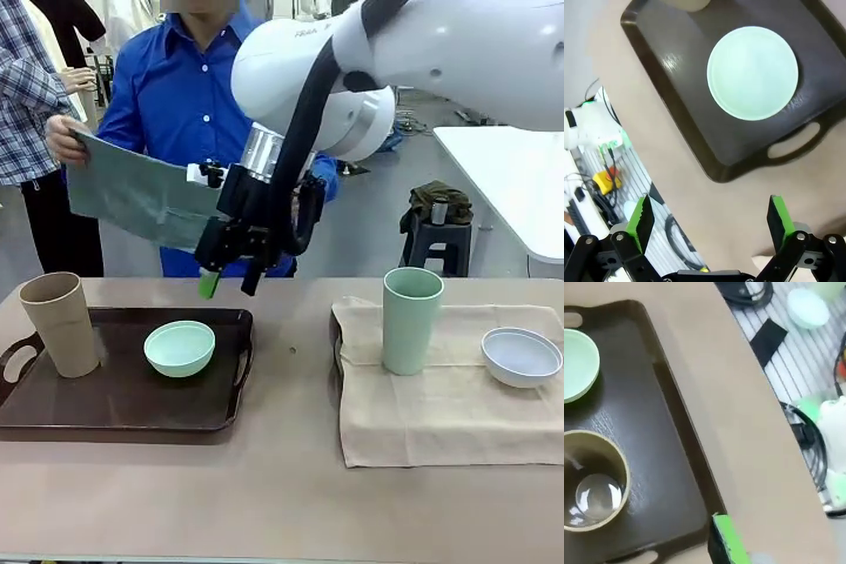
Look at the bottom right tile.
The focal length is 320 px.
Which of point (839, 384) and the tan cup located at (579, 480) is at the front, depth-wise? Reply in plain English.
Looks like the tan cup located at (579, 480).
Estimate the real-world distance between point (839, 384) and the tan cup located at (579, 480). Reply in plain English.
Somewhere around 59.8 centimetres.
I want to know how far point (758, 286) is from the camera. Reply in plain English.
78.1 centimetres from the camera.
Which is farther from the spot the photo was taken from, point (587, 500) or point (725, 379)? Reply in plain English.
point (725, 379)
